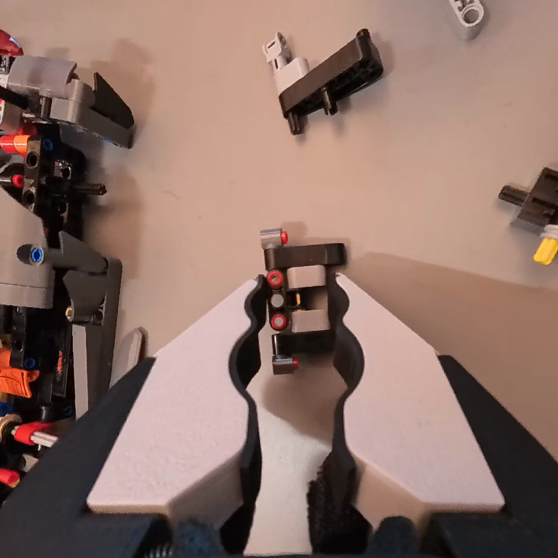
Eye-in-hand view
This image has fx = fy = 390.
What distance is pixel column 192, row 381 from the camera at in mm?
Depth: 86 mm.
Which would the camera see as farther away: pixel column 363, row 323 or pixel column 134, row 459?
Farther: pixel column 363, row 323
depth from camera for pixel column 3, row 235
[mm]
The camera is 152 mm from pixel column 3, row 235.
Give the depth of pixel column 539, row 80 relative to the camera. [mm]
Maybe 134 mm.
